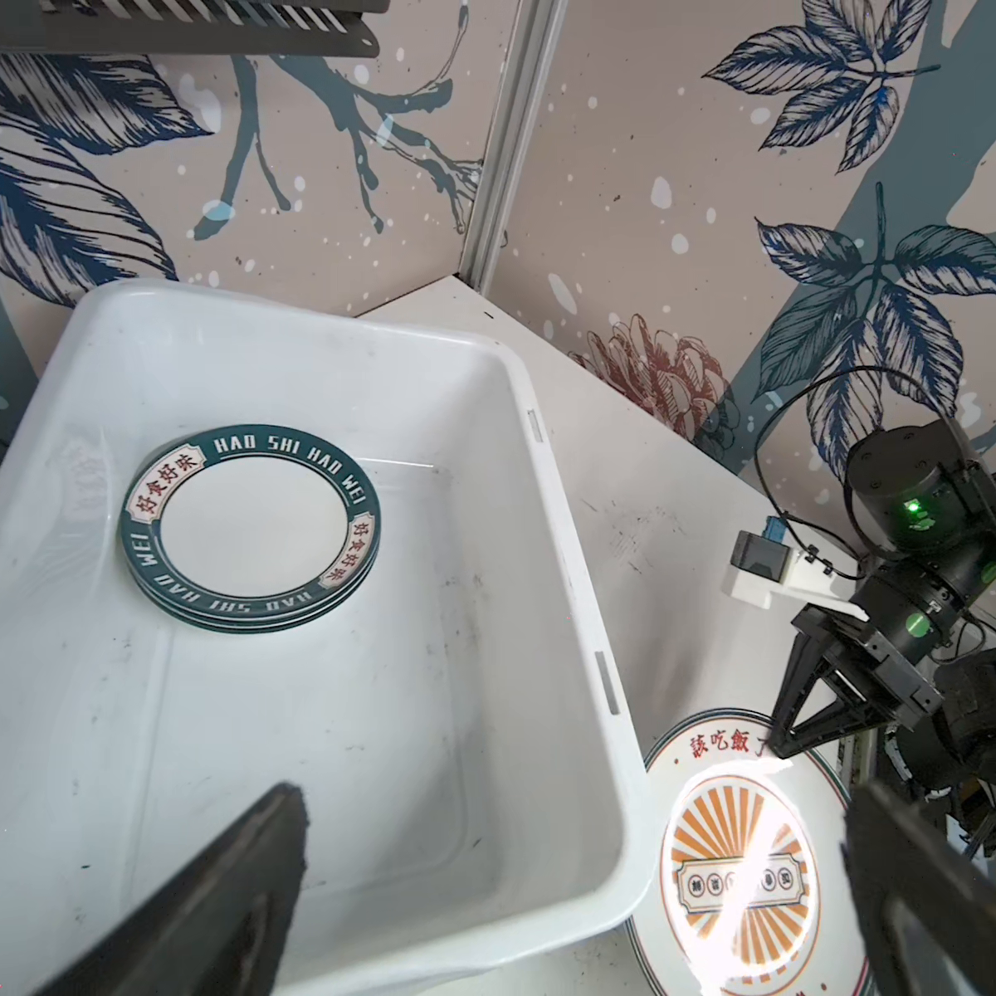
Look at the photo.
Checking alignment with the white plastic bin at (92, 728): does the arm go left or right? Going by the photo, left.
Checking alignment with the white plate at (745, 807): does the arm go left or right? Going by the photo, right.
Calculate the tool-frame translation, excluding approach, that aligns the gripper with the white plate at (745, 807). To center the white plate at (745, 807) on the tool axis, the gripper moves 12.1 cm to the right and 26.7 cm down.
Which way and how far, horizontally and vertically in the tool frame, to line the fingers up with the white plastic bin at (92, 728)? You'd move 29.2 cm to the left and 19.1 cm down.
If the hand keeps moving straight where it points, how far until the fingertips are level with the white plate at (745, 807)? 18.8 cm from the fingertips.
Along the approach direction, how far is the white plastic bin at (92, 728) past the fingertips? Roughly 18.8 cm.
